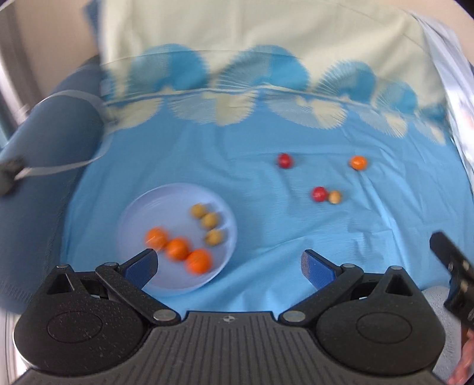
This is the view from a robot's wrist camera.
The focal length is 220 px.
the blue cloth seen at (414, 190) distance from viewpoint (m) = 0.422
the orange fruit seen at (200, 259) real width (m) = 0.039
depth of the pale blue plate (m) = 0.381
